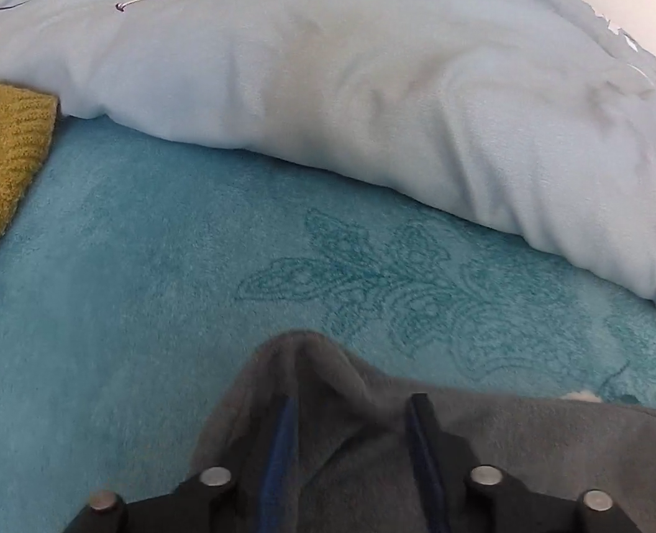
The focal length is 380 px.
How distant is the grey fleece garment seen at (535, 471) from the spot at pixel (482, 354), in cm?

6.4 cm.

